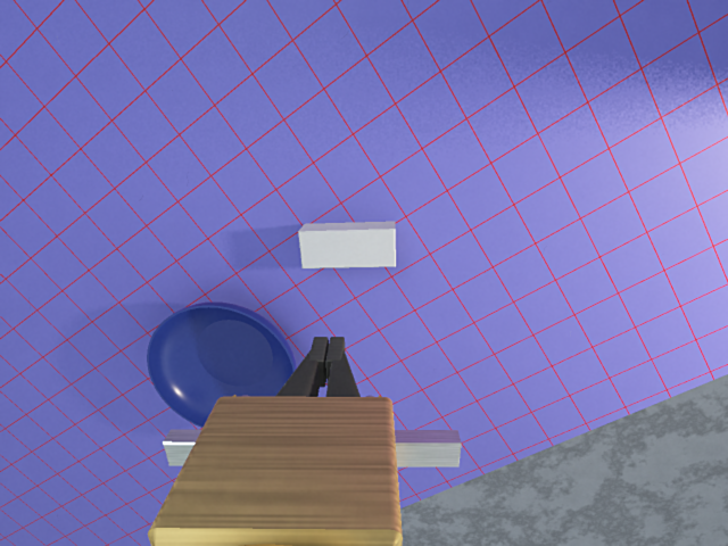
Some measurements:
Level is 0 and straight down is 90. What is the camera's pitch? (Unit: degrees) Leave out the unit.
69
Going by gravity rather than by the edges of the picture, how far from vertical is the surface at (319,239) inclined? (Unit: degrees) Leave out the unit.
90
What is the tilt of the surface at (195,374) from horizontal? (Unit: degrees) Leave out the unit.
30
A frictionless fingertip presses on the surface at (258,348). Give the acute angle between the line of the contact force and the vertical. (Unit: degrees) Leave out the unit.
0
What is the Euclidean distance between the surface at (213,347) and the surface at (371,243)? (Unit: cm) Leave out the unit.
17.1
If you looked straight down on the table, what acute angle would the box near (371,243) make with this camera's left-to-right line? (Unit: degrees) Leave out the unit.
3
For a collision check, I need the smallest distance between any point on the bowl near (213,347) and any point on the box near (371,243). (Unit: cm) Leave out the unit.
5.1
